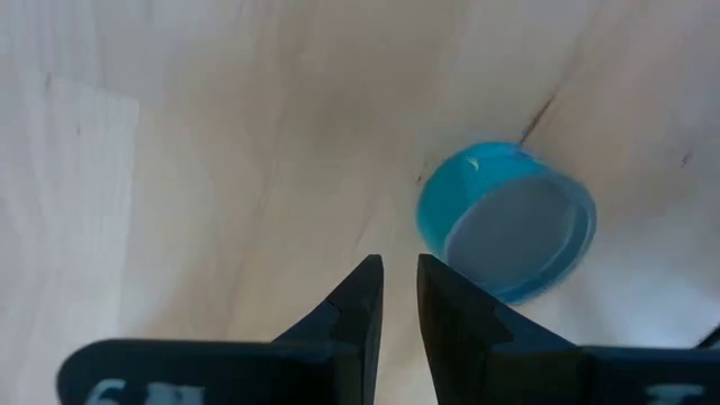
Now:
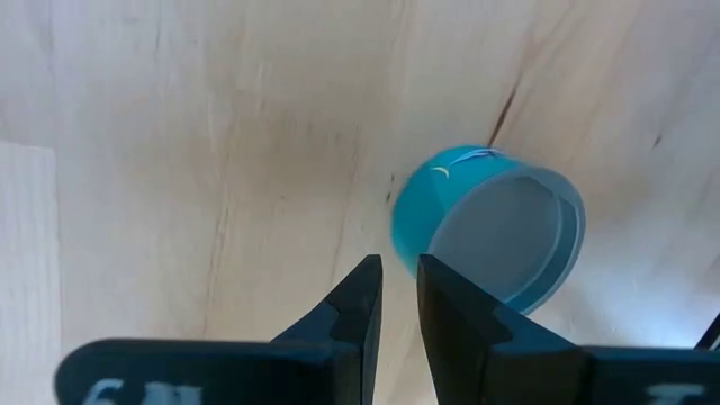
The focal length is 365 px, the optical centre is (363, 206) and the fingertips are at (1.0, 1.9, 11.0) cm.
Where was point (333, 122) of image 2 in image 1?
[380, 106]
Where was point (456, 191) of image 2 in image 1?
[482, 185]
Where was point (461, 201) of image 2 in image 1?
[486, 194]
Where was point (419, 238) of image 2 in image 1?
[443, 222]
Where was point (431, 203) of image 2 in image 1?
[458, 192]
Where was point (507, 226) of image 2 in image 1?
[524, 219]
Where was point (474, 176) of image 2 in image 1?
[501, 173]
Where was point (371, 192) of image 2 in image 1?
[404, 175]
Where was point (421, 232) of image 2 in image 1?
[445, 217]
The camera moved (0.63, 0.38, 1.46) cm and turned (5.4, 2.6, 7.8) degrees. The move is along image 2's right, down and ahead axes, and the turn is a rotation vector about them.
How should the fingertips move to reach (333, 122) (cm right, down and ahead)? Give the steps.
Match in image 1: (380, 106)
Lens distortion: small
With the camera's turn undone = (380, 106) rotated by (-5.4, -2.6, -7.8) degrees = (352, 142)
Parallax in y = 142 - 122 = 20 px
Pixels from centre = 142 - 206 = -64 px
Depth = (focal length · move down - pixels from centre · move ahead) / parallax = (365 · 0.38 - (-64) · 1.46) / 20 = (138.7 - (-93.44)) / 20 = 232.14 / 20 = 11.6 cm
Right of the camera = (x - centre x) · depth / focal length = (333 - 363) · 11.6 / 365 = -1.0 cm
Down from the camera = (y - centre y) · depth / focal length = (122 - 206) · 11.6 / 365 = -2.7 cm
Offset = (right, down, depth) - fingertips = (-1.0, -2.7, 11.6) - (1.0, 1.9, 11.0) = (-2.0, -4.6, 0.6) cm
Between the fingers? no
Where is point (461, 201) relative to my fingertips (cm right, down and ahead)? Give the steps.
Match in image 1: (486, 194)
Lens distortion: small
With the camera's turn undone = (486, 194) rotated by (-5.4, -2.6, -7.8) degrees = (467, 213)
Parallax in y = 213 - 201 = 12 px
Pixels from centre = 213 - 206 = 7 px
Depth = (focal length · move down - pixels from centre · move ahead) / parallax = (365 · 0.38 - 7 · 1.46) / 12 = (138.7 - 10.22) / 12 = 128.48 / 12 = 10.7 cm
Right of the camera = (x - centre x) · depth / focal length = (461 - 363) · 10.7 / 365 = 2.9 cm
Down from the camera = (y - centre y) · depth / focal length = (201 - 206) · 10.7 / 365 = -0.1 cm
Offset = (right, down, depth) - fingertips = (2.9, -0.1, 10.7) - (1.0, 1.9, 11.0) = (1.9, -2.0, -0.3) cm
Between the fingers? no
